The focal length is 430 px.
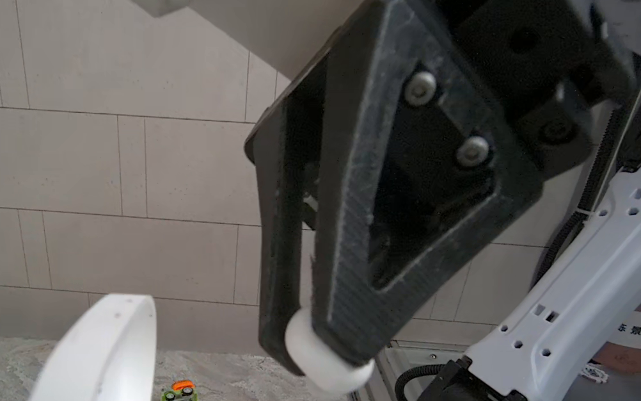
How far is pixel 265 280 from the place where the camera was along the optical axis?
0.368ft

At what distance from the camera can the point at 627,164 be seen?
405mm

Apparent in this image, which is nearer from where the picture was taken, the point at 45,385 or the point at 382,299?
the point at 45,385

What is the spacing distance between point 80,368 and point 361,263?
0.059 meters

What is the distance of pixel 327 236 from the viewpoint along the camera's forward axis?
0.309 feet

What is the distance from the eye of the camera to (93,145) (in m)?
0.570

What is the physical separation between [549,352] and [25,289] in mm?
691

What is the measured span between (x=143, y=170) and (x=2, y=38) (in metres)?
0.230

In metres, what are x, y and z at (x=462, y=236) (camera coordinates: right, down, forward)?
(0.033, 0.009, 0.115)

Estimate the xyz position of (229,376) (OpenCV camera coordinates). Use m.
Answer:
(-0.126, 0.230, 0.560)

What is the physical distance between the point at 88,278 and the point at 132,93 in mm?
275

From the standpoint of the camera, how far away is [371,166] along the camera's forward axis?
100 millimetres

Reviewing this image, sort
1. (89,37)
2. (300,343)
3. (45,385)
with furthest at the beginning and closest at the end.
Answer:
(89,37)
(300,343)
(45,385)

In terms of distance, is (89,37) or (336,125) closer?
(336,125)

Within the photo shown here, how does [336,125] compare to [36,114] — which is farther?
[36,114]

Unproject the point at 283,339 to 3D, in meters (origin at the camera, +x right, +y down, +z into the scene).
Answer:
(-0.009, 0.033, 0.104)

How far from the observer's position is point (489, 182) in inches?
4.87

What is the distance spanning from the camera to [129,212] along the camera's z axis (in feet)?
1.965

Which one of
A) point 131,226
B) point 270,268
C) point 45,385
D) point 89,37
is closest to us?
point 45,385

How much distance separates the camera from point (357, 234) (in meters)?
0.095

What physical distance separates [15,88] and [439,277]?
2.070ft

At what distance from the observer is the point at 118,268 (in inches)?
24.31

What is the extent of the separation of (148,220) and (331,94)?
1.836 feet
